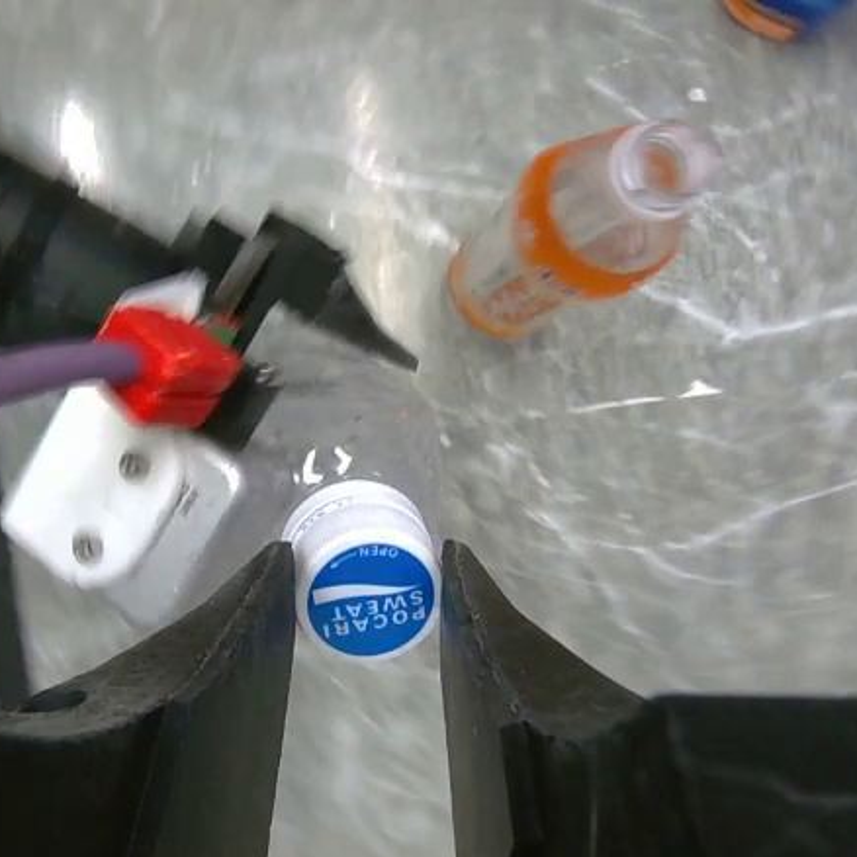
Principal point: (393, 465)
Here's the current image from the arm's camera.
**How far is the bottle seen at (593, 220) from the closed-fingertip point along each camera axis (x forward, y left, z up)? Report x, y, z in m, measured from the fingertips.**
(0.115, -0.075, 0.103)

